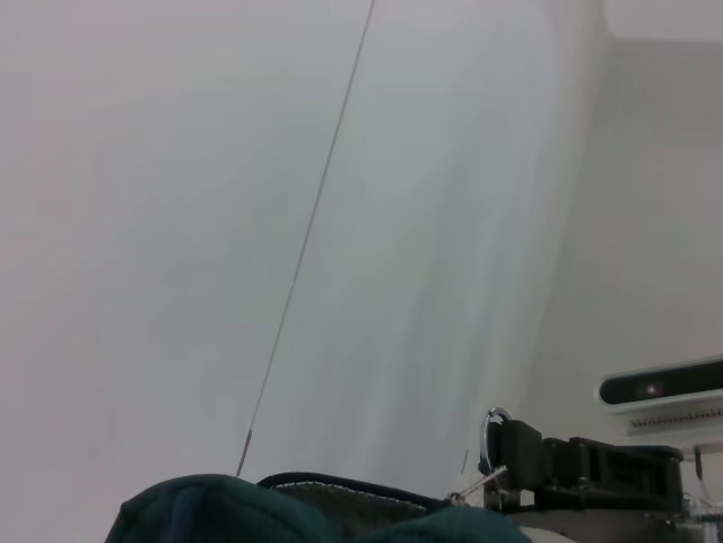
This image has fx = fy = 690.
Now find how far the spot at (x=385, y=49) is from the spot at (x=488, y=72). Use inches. About 12.0 in.
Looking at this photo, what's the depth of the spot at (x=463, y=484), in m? About 1.224 m.
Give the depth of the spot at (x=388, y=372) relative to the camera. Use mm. About 883 mm.
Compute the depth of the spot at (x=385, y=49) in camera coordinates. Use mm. About 746 mm.
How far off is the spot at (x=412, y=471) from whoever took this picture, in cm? About 101.2 cm.
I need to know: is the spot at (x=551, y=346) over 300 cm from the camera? No.
